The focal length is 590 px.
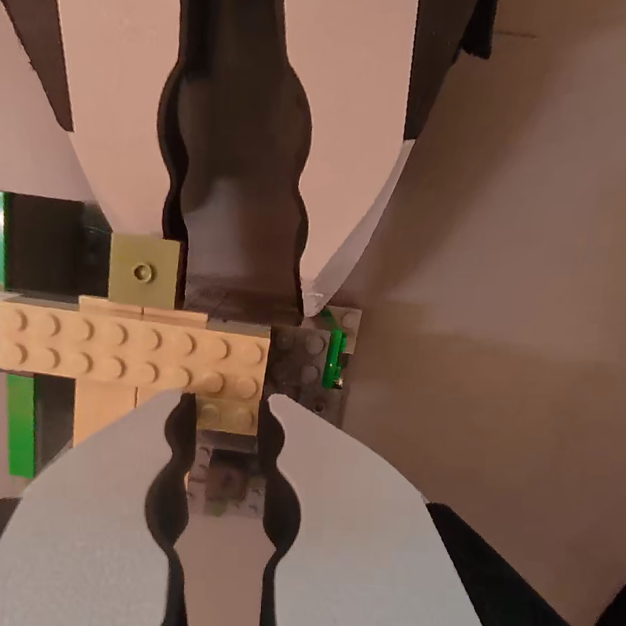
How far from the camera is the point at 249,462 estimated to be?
0.175m

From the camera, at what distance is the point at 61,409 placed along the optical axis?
6.39 inches

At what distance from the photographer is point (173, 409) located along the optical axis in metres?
0.114

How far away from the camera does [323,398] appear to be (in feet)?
0.606

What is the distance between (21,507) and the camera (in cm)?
8.1

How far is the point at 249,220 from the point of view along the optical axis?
9.00 inches

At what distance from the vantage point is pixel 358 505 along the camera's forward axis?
91mm

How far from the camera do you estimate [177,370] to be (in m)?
0.135

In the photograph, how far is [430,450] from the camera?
0.246 metres
